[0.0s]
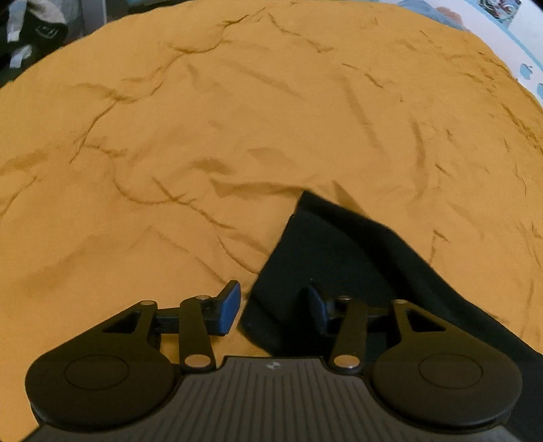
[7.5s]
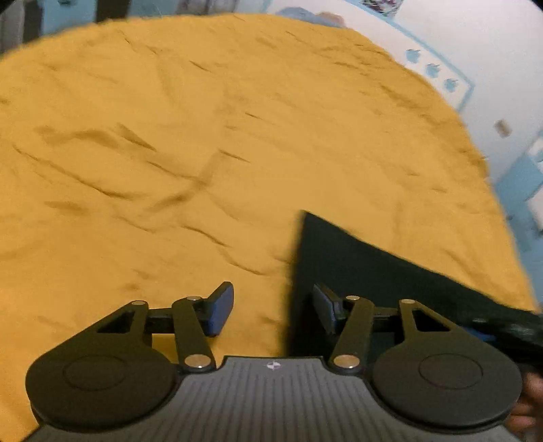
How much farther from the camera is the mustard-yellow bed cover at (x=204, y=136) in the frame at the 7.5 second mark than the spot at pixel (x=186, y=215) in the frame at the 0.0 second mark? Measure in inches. 4 inches
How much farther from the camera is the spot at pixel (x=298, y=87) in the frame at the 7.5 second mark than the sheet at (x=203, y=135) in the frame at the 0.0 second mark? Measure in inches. 13 inches
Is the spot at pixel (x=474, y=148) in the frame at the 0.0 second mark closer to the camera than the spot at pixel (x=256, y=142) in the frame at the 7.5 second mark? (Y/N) N
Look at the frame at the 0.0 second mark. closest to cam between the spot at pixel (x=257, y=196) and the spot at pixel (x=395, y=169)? the spot at pixel (x=257, y=196)
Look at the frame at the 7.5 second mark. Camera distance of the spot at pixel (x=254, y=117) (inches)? approximately 15 inches
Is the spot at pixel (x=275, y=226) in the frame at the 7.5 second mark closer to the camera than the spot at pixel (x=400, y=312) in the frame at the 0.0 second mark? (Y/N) N
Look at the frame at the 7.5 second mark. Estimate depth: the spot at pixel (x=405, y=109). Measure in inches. approximately 38 inches
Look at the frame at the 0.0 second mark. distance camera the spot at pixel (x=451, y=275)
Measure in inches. approximately 9 inches
